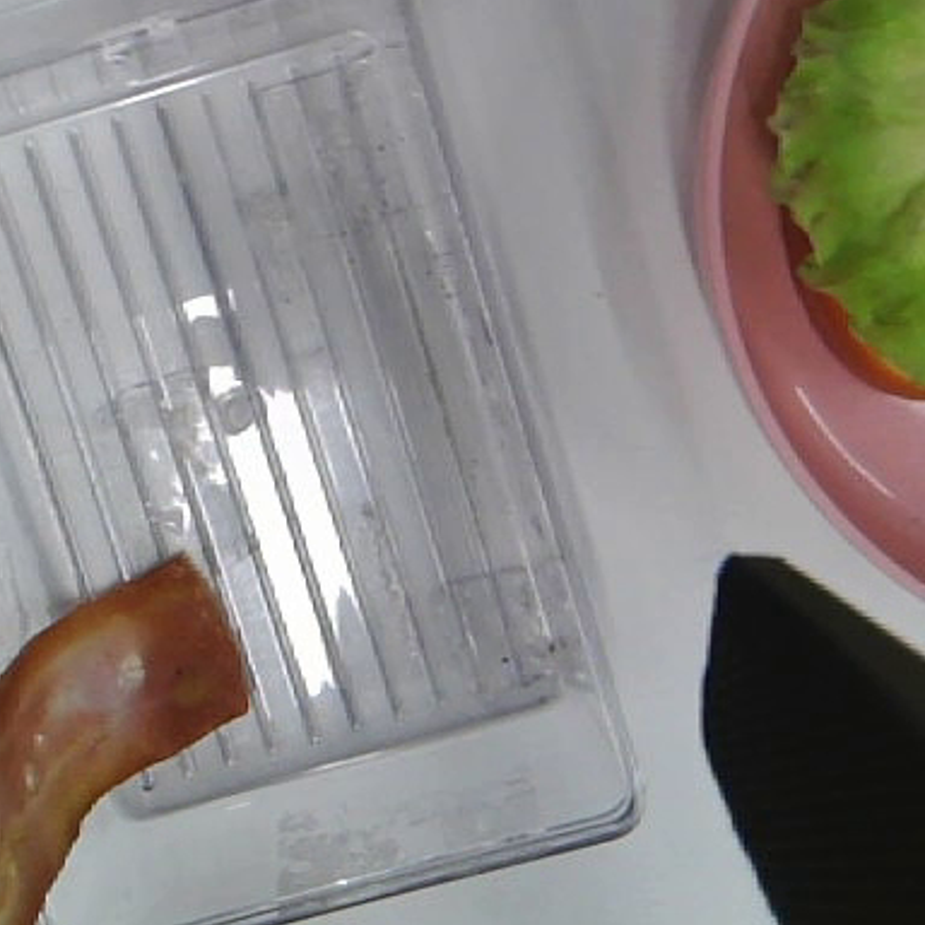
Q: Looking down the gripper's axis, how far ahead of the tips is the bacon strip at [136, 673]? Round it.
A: 0.14m.
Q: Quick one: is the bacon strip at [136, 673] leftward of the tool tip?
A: Yes.
